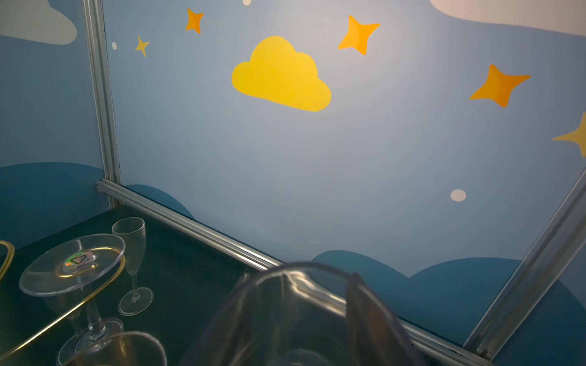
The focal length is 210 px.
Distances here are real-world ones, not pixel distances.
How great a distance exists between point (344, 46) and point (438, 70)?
0.594 feet

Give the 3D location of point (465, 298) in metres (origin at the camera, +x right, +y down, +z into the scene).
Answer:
(0.388, 0.282, 0.468)

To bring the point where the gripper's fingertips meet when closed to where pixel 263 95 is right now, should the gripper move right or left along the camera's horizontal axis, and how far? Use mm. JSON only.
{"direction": "left", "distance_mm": 75}

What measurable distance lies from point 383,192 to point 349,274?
24.3cm

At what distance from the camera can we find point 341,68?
1.421ft

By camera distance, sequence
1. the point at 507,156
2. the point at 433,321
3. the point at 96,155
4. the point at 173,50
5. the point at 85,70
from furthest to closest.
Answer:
the point at 96,155 → the point at 85,70 → the point at 173,50 → the point at 433,321 → the point at 507,156

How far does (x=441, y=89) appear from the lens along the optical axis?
38.5 centimetres

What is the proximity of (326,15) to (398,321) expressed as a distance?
691 mm

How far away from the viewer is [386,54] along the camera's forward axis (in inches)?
15.73

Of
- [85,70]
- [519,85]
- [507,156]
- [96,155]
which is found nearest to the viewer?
[519,85]

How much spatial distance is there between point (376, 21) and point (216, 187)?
0.565 m

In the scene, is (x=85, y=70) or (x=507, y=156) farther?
(x=85, y=70)

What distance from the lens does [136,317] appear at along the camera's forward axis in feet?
1.551

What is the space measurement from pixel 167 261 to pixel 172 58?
21.68 inches

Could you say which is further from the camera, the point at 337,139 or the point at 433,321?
the point at 433,321

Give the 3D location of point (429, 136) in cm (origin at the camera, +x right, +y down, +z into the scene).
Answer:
(26.9, -5.6, 41.1)

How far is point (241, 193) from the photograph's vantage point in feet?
1.996

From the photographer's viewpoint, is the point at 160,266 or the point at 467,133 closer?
the point at 467,133

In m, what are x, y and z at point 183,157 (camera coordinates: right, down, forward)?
(-0.353, -0.029, 0.652)

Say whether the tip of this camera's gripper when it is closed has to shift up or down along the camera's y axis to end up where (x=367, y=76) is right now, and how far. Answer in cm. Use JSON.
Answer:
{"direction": "up", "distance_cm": 22.3}

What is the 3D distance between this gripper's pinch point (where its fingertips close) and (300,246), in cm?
51.8

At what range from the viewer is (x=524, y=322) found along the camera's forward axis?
0.411m

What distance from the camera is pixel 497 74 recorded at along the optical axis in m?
0.353

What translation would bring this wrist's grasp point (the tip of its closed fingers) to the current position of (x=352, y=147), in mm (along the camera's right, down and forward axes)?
(132, -92, 372)

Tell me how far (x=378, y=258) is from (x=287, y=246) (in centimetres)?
24.4

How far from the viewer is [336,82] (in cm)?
44.3

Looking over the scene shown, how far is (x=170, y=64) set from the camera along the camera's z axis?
57.8 centimetres
